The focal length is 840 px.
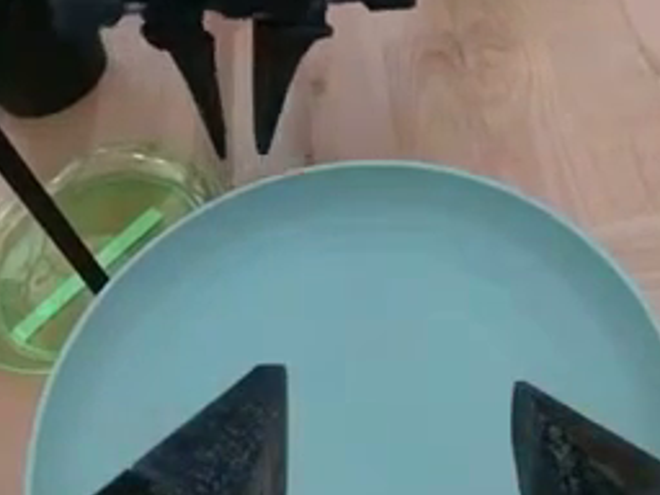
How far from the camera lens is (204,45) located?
40.1cm

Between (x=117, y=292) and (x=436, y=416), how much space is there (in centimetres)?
11.4

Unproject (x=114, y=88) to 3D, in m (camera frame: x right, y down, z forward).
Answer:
(-0.139, -0.102, 0.537)

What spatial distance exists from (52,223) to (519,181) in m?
0.22

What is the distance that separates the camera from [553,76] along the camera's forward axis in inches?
17.62

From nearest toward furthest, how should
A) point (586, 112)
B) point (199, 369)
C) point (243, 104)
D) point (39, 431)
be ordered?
point (39, 431)
point (199, 369)
point (586, 112)
point (243, 104)

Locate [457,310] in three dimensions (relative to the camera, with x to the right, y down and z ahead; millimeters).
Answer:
(42, 21, 280)

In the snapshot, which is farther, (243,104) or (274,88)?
(243,104)

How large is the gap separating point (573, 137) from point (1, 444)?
0.31m

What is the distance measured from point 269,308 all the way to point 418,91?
21.6 cm

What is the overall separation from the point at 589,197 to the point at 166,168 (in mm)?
228

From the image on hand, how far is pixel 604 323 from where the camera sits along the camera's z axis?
25.4 cm

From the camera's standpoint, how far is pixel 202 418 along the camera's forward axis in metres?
0.09

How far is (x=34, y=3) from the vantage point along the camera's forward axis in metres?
0.47

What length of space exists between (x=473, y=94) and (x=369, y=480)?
0.839 feet

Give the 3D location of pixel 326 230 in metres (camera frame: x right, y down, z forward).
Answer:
(-0.002, -0.006, 0.299)

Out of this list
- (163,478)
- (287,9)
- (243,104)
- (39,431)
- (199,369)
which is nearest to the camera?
(163,478)

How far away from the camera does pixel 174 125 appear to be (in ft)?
1.63

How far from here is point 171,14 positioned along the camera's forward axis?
38.9 centimetres

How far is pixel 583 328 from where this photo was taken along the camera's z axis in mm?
259

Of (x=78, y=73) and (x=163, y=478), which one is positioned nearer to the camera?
(x=163, y=478)

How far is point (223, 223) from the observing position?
0.30 m

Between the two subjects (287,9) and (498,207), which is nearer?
(498,207)
